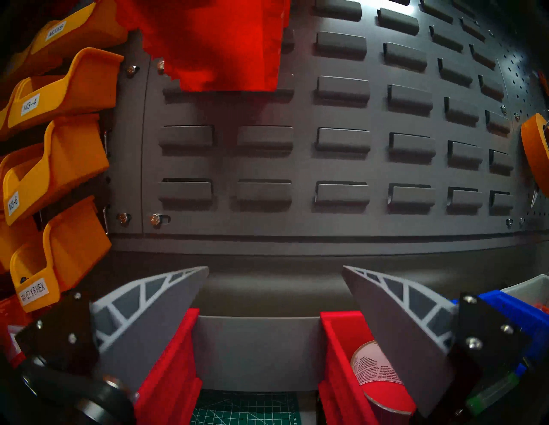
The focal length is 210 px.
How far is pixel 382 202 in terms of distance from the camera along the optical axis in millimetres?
197

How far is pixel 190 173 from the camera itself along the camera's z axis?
190 mm

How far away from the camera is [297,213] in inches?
7.69

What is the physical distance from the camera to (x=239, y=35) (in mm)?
100

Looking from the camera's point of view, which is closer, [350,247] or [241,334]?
[241,334]

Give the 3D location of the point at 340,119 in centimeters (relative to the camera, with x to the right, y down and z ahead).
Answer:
(6.3, -8.8, 18.9)

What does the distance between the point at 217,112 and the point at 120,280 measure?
0.648 feet

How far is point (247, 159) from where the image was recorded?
0.190 m

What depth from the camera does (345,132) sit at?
18.7 centimetres

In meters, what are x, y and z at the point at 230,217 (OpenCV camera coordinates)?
(-0.041, 0.004, 0.194)

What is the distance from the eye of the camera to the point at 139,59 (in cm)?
17.9

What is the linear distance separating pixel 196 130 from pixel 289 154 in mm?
89

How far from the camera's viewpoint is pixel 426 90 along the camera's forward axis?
0.189 meters

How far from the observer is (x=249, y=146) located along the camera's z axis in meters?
0.188

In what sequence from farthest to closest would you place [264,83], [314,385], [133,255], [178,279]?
[133,255], [314,385], [264,83], [178,279]

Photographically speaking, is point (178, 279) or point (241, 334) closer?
point (178, 279)

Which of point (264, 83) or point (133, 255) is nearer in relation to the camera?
point (264, 83)

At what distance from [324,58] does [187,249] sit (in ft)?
0.746

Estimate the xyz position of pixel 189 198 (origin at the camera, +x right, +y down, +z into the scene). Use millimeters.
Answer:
(-78, -14, 189)

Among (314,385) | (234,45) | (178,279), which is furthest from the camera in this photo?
(314,385)

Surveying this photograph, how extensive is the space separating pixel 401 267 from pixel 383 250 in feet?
0.128

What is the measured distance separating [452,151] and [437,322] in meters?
0.212

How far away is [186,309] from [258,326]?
98mm
